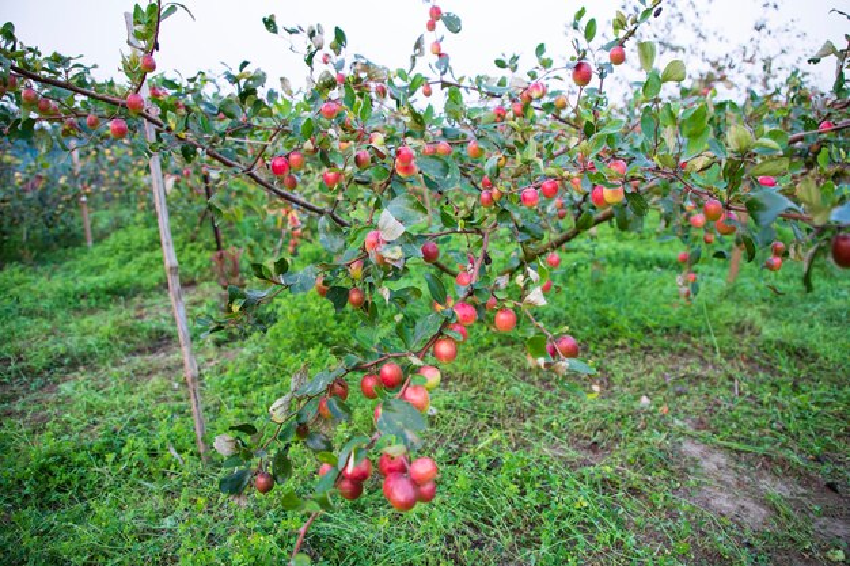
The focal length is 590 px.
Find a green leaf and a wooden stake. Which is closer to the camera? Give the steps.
Green leaf: at (767, 206), depth ≈ 88.9 cm
Wooden stake: at (173, 269), depth ≈ 179.9 cm
Depths: 88.9 < 179.9
Closer to the camera: green leaf
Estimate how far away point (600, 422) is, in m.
2.09
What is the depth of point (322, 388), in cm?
104.7
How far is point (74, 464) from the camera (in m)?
1.92
